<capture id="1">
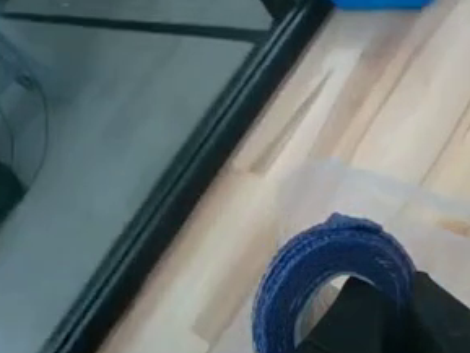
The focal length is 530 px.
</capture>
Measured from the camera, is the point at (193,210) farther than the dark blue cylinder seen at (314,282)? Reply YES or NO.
YES.
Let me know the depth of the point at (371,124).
It's about 35.0 centimeters away.
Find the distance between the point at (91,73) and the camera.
Its depth is about 293.3 centimeters.
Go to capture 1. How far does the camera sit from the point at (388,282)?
I'd say 9.7 centimeters.
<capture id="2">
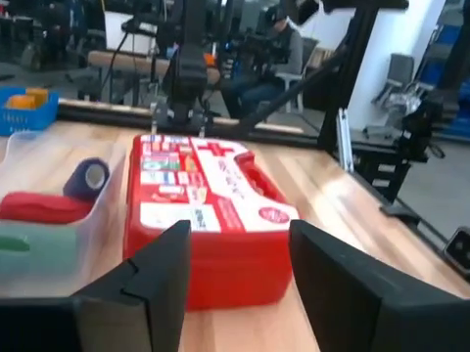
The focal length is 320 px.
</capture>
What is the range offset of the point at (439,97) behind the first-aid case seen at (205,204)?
by 46.4 centimeters
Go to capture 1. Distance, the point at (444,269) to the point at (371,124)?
Just about 12.6 centimeters.
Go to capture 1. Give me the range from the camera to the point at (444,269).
The camera is 25.7 centimeters from the point at (444,269).
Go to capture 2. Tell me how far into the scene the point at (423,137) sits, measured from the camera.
It's 82.9 centimeters away.
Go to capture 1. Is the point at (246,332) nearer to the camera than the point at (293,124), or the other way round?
The point at (246,332) is nearer.
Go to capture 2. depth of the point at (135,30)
I'd say 175.0 centimeters.
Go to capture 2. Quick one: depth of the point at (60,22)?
Depth: 374.3 centimeters.
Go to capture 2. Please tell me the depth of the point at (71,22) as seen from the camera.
About 376.9 centimeters.
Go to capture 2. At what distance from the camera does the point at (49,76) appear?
About 433.0 centimeters.
